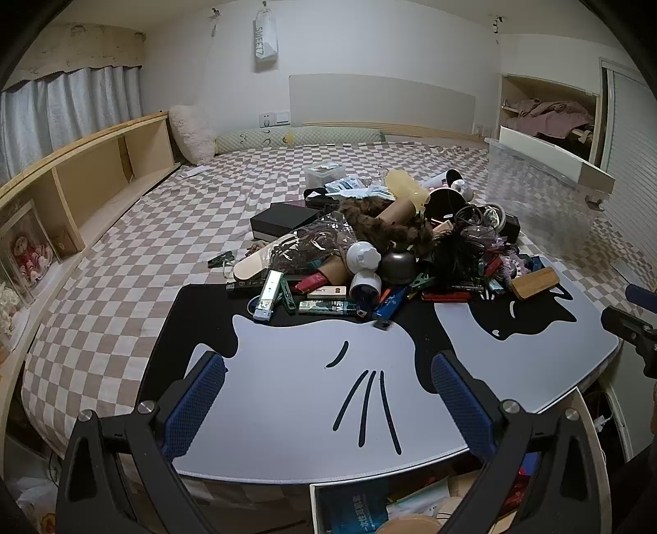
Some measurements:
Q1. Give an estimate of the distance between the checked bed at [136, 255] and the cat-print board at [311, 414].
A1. Close to 51.0 cm.

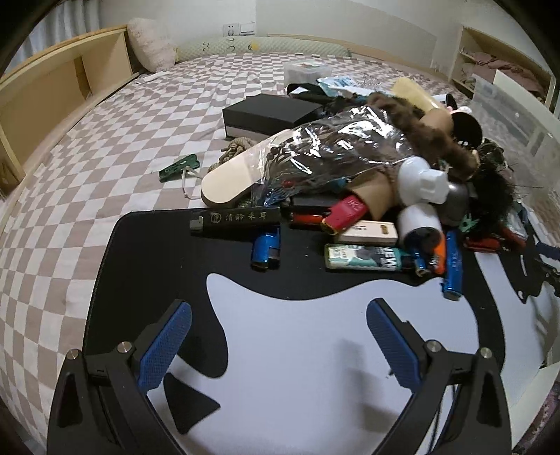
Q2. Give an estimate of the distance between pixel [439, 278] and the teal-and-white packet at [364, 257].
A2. Close to 8.4 cm.

